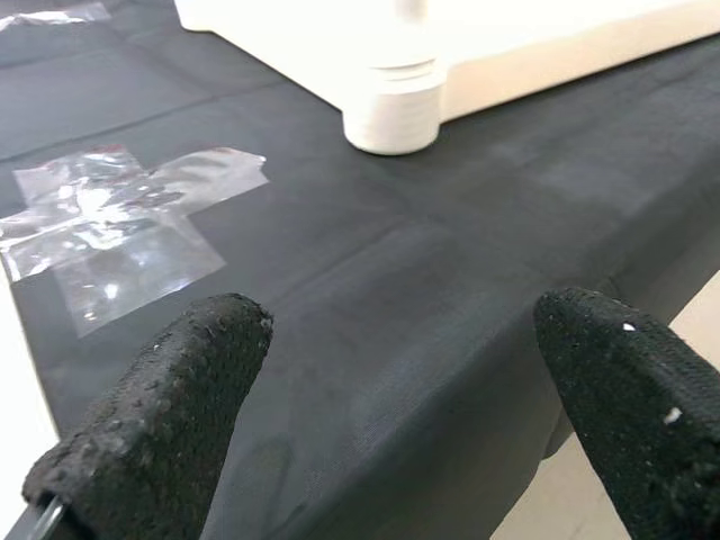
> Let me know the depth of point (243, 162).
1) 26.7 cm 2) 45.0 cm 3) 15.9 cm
1) 26.7 cm
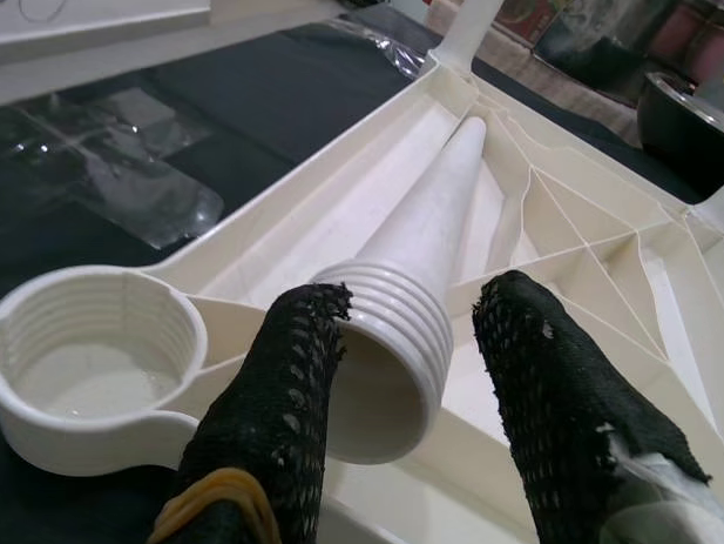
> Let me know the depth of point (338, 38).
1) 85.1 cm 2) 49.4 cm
2) 49.4 cm
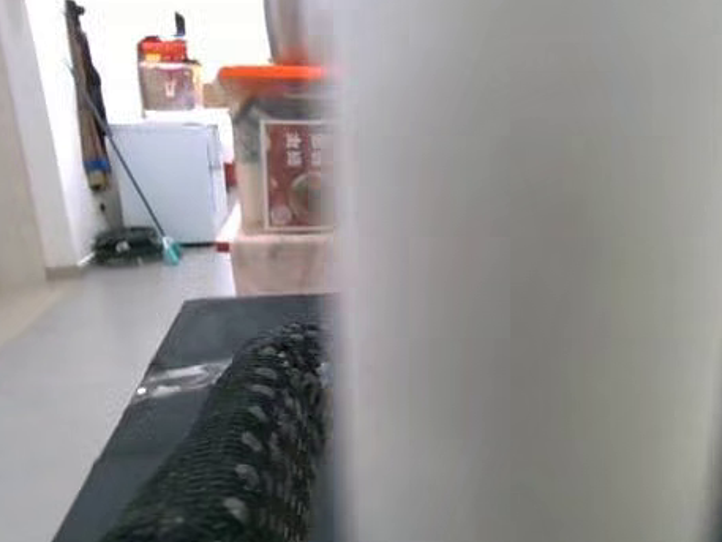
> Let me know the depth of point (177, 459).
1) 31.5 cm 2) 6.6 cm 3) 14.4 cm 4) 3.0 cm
2) 6.6 cm
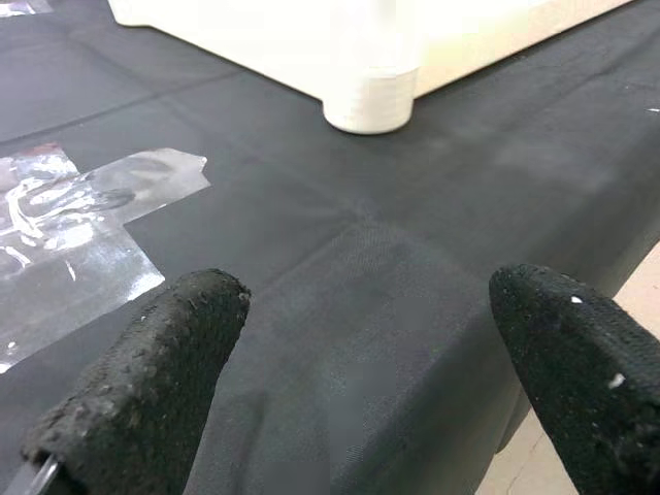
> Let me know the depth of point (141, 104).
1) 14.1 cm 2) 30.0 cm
2) 30.0 cm
